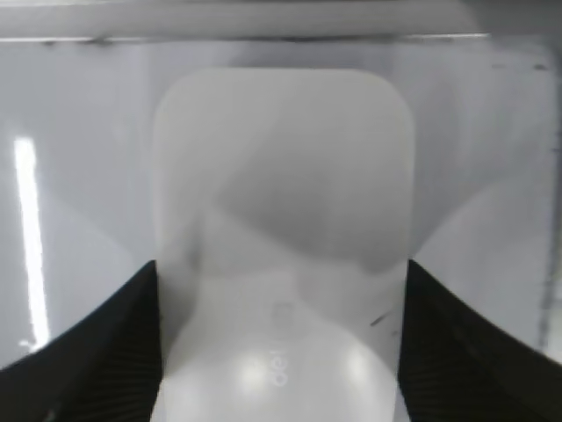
further back: the surface at (x=216, y=34) or the surface at (x=546, y=361): The surface at (x=216, y=34).
the eraser at (x=283, y=238)–the surface at (x=169, y=356) distance: 4 cm.
the surface at (x=216, y=34) → the surface at (x=452, y=279) length: 9 cm.
lens-to-eraser at (x=283, y=238) distance: 10 cm.
the surface at (x=392, y=66) observed depth: 11 cm.
